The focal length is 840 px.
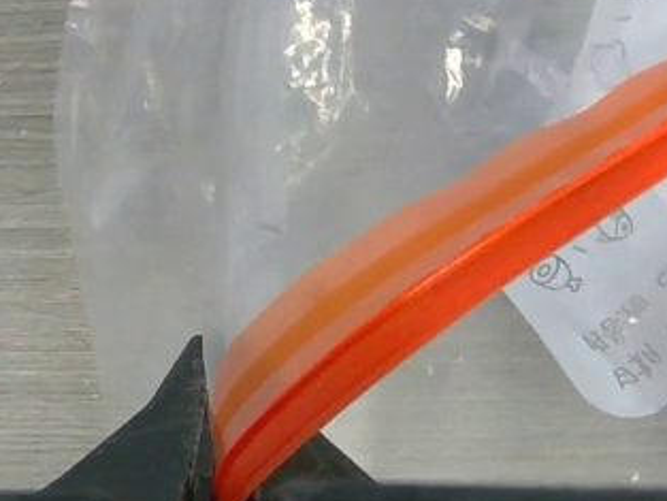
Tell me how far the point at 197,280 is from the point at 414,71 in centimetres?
12.0

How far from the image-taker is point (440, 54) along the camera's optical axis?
0.336 meters

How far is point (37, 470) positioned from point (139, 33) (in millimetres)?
188

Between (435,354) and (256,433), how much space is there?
0.255 m

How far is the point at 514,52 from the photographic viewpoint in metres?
0.337

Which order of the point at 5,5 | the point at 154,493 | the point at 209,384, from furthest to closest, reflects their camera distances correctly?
the point at 5,5
the point at 209,384
the point at 154,493

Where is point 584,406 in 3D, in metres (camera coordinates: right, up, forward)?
(0.101, -0.064, 0.353)

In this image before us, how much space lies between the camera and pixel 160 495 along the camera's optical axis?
79 millimetres

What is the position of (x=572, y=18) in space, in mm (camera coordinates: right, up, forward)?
(92, 90, 337)

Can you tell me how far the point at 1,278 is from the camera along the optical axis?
1.099 ft

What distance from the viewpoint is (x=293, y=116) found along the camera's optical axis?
33.2 cm

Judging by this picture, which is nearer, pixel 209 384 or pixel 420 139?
pixel 209 384

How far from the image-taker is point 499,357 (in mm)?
349

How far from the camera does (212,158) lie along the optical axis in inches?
13.10

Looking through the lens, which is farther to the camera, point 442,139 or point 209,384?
point 442,139

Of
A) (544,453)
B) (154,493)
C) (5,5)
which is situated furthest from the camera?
(544,453)

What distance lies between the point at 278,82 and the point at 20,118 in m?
0.106

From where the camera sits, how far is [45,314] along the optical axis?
0.338 m

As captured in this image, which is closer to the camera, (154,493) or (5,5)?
(154,493)

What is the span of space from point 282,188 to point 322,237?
0.026 m

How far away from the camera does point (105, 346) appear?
1.117ft

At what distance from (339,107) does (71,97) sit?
10.8 centimetres

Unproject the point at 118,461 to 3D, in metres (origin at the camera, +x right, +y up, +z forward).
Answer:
(-0.024, -0.023, 0.089)
